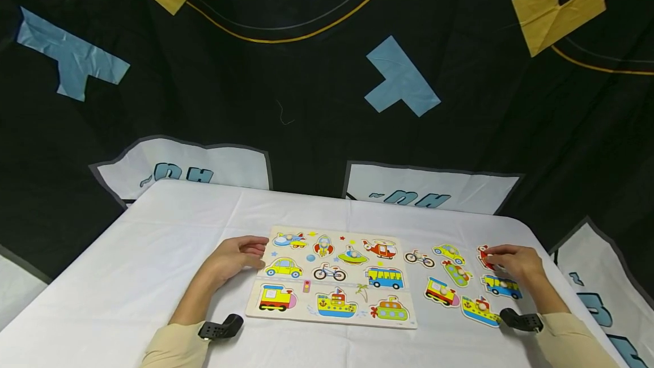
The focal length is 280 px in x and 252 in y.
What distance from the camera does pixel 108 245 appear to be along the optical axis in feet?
1.861

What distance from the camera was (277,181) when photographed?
0.727 meters

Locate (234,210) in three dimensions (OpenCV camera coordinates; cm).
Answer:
(-22.4, 7.2, 67.3)

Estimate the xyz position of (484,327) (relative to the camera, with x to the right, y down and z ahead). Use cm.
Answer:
(28.1, 28.5, 47.9)

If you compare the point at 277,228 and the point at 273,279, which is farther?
the point at 277,228

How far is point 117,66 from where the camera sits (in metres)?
0.522

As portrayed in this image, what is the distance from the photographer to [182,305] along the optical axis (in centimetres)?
40.6

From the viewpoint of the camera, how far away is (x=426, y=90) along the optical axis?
1.681 feet

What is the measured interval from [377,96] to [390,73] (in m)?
0.050

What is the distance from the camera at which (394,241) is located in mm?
635

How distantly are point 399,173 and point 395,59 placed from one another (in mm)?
294

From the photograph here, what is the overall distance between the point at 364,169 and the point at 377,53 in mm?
287

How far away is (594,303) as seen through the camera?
1.693 ft

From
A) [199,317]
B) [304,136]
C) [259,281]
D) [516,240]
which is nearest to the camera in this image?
[199,317]

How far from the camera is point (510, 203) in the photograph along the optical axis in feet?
2.321

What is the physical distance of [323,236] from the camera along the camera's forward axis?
2.051 feet

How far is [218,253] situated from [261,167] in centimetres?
28.0

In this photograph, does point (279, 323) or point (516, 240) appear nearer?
point (279, 323)

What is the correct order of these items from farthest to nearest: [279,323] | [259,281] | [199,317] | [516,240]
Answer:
[516,240]
[259,281]
[279,323]
[199,317]

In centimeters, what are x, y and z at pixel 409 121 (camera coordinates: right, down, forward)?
(17.0, -14.4, 56.4)

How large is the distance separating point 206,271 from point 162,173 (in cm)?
41.8

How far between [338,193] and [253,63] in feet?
1.284

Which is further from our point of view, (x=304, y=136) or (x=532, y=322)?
(x=304, y=136)
